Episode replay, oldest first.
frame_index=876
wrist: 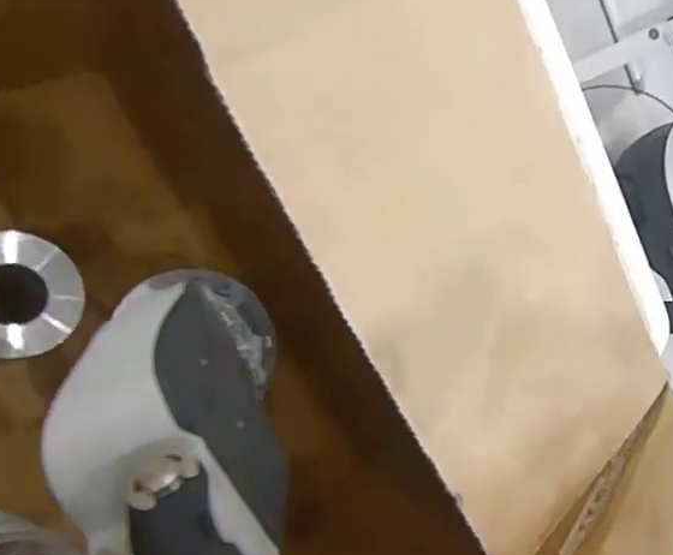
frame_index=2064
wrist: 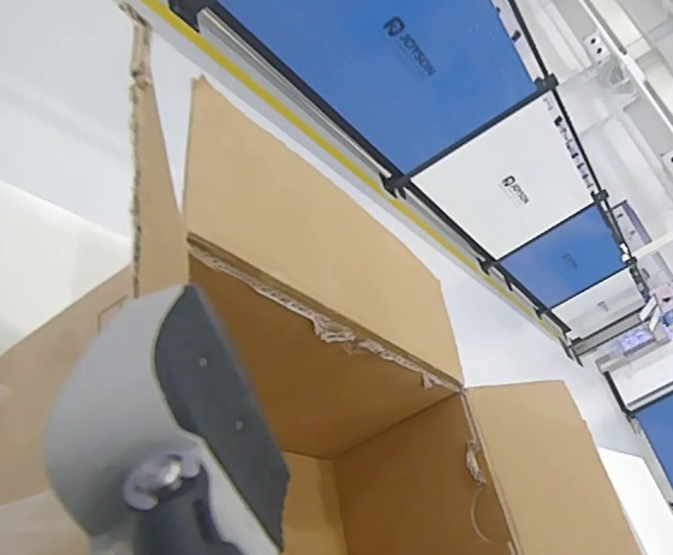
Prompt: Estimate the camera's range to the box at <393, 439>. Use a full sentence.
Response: Relative to the camera, the box at <393, 439> sits at a depth of 54.1 cm.

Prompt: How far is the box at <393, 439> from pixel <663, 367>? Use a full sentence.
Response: The distance separating the box at <393, 439> and pixel <663, 367> is roughly 611.5 cm.

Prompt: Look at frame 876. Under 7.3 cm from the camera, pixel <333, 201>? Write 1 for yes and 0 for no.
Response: 0

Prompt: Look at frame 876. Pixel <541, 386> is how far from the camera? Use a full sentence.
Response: Pixel <541, 386> sits 19.0 cm from the camera.

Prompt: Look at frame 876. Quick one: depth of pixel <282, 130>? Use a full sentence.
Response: Pixel <282, 130> appears at a camera distance of 15.4 cm.

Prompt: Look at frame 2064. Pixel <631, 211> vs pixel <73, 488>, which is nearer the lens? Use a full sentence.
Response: Between pixel <73, 488> and pixel <631, 211>, the nearer to the camera turns out to be pixel <73, 488>.

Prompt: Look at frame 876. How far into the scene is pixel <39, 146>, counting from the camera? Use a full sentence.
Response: The camera sees pixel <39, 146> at a depth of 25.6 cm.

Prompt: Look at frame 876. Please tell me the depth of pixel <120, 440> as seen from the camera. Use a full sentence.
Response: The photo places pixel <120, 440> at a depth of 9.0 cm.

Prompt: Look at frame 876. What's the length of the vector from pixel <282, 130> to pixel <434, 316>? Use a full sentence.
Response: The direct distance between pixel <282, 130> and pixel <434, 316> works out to 6.6 cm.

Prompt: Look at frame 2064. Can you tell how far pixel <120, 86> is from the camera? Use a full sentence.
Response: Along the camera's viewing axis, pixel <120, 86> is 192.6 cm out.

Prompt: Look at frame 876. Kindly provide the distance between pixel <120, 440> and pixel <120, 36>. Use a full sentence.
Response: The distance separating pixel <120, 440> and pixel <120, 36> is roughly 19.6 cm.

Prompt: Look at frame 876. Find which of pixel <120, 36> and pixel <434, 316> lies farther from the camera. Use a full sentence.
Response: Of pixel <120, 36> and pixel <434, 316>, the one farther from the camera is pixel <120, 36>.

